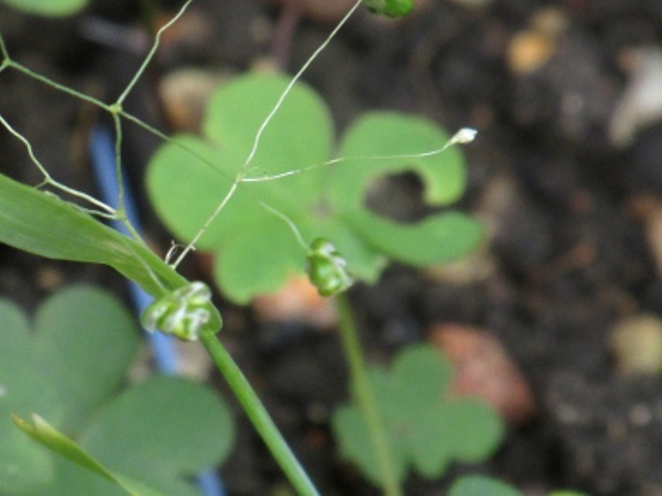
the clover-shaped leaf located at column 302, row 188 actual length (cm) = 3
